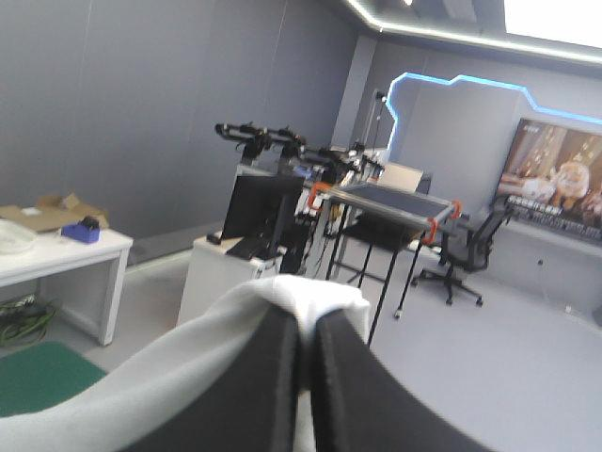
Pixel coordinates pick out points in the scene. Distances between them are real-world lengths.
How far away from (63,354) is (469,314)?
3.96m

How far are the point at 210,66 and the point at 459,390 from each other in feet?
9.47

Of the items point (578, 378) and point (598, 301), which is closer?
point (578, 378)

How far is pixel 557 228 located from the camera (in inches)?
198.64

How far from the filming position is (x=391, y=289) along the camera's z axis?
4.46 m

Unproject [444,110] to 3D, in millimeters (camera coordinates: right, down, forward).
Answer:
(1726, -1117, 5570)

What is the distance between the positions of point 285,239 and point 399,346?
116.9 cm

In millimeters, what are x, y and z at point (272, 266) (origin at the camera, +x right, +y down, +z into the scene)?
(-161, 367, 2718)

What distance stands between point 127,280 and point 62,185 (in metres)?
0.89

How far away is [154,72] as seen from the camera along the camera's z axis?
308.1 cm

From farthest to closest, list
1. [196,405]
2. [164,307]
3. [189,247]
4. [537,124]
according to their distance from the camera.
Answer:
[537,124]
[189,247]
[164,307]
[196,405]

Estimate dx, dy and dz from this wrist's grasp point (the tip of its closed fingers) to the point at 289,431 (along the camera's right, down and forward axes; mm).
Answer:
(-3, 0, -57)

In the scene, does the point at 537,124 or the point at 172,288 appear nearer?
the point at 172,288

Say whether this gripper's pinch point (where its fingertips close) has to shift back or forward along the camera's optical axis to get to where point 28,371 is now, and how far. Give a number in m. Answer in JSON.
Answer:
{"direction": "forward", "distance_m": 0.867}

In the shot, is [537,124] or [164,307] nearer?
[164,307]

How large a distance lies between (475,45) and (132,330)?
15.499 ft

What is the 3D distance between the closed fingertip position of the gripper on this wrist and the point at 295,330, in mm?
25

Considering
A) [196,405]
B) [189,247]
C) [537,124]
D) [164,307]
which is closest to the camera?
[196,405]

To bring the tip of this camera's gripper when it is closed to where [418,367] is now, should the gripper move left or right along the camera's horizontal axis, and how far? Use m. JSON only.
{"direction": "right", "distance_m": 0.789}

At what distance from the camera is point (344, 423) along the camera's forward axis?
0.215 ft

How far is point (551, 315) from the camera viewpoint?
4.88 metres

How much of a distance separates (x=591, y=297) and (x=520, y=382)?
230.2 cm

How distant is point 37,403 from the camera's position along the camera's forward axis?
908 millimetres

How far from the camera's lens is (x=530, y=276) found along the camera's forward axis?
5.22m

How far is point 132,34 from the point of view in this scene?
281.8 centimetres

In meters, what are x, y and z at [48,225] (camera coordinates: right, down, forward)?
(-1.109, 0.094, 2.069)

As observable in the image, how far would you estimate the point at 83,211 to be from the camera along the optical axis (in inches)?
92.40
